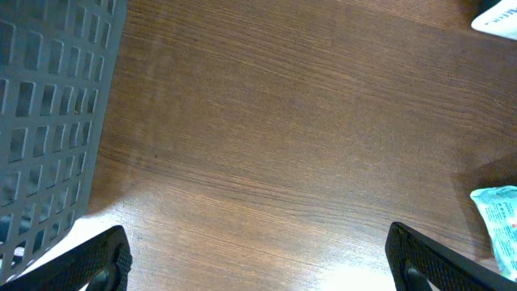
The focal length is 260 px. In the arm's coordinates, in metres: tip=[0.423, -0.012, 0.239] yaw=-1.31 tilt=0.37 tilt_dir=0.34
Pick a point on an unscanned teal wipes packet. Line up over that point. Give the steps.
Unscanned teal wipes packet: pixel (494, 199)
Where the gripper would land: (265, 155)
Error right in the picture ~ 0.284 m
Error up in the picture ~ -0.048 m
Picture right, in the arm's axes = (cos(yaw), sin(yaw)) = (cos(-1.31), sin(-1.31)) = (0.258, -0.966)
Picture up, in the arm's axes = (-sin(yaw), cos(yaw)) = (0.966, 0.258)
Move = error right * picture right + error up * picture up = 0.284 * (0.258, -0.966) + (-0.048) * (0.966, 0.258) = (0.027, -0.287) m
New position = tip + move = (0.423, -0.012) + (0.027, -0.287) = (0.450, -0.299) m
Distance to move = sqrt(0.027**2 + (-0.287)**2) = 0.288 m
Lined up to begin with (within 0.02 m)? 0.288 >= 0.02, so no
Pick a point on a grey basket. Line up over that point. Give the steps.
Grey basket: pixel (60, 33)
Where the gripper would land: (265, 155)
Error right in the picture ~ -0.174 m
Error up in the picture ~ 0.117 m
Picture right, in the arm's axes = (cos(yaw), sin(yaw)) = (cos(-1.31), sin(-1.31)) = (0.258, -0.966)
Picture up, in the arm's axes = (-sin(yaw), cos(yaw)) = (0.966, 0.258)
Move = error right * picture right + error up * picture up = -0.174 * (0.258, -0.966) + 0.117 * (0.966, 0.258) = (0.068, 0.198) m
New position = tip + move = (0.423, -0.012) + (0.068, 0.198) = (0.491, 0.186) m
Distance to move = sqrt(0.068**2 + 0.198**2) = 0.209 m
Lined up to begin with (within 0.02 m)? 0.209 >= 0.02, so no
